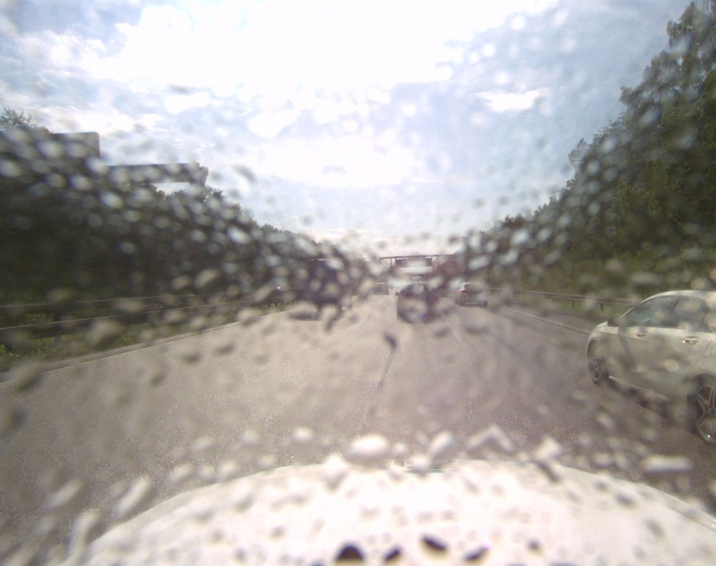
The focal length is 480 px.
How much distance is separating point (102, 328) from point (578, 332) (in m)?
12.7

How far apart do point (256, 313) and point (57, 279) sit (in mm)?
36421

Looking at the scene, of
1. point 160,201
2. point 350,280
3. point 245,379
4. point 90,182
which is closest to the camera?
point 245,379

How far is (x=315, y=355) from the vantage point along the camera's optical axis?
1001 cm

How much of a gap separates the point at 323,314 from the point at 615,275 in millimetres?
18974

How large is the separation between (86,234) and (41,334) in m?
51.6

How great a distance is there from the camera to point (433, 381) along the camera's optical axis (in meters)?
7.16

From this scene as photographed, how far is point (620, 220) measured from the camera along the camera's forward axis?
104 ft

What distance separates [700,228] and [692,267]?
4.63 meters

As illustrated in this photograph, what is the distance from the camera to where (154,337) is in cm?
1437

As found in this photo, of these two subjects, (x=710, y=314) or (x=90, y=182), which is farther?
(x=90, y=182)

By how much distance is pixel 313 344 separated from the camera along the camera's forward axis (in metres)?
12.0

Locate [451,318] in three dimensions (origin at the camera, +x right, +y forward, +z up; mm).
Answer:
(3958, 19367, -1451)

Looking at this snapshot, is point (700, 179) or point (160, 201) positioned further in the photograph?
point (160, 201)

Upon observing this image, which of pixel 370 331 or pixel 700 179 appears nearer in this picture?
pixel 370 331

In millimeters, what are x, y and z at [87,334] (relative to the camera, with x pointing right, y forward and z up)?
(-7012, 13463, -1344)

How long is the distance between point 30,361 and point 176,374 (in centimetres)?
351

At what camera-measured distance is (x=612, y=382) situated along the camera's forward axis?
6.07 meters

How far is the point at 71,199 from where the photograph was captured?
23231 mm

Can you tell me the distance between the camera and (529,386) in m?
6.54

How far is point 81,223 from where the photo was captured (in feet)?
184

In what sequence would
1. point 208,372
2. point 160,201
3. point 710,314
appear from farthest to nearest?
point 160,201 → point 208,372 → point 710,314

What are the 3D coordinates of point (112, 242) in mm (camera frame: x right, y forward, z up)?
(-28218, 59348, 4691)
